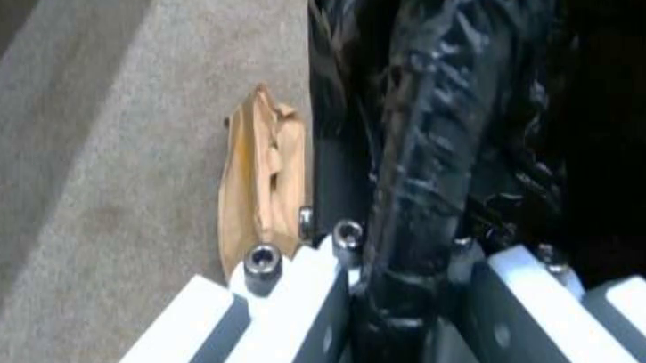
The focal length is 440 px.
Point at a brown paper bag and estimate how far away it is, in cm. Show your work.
Position in the image: (262, 185)
Opposite edges: (221, 181), (304, 182)
Span in pixels = sqrt((304 - 221)**2 + (182 - 181)**2) = 83 px
True span ~ 9.4 cm
Distance from the camera = focal length * true span / span in pixels = 440 * 9.4 / 83 = 49.8 cm
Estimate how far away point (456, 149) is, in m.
0.08
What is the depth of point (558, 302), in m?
0.08
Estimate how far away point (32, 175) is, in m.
0.49
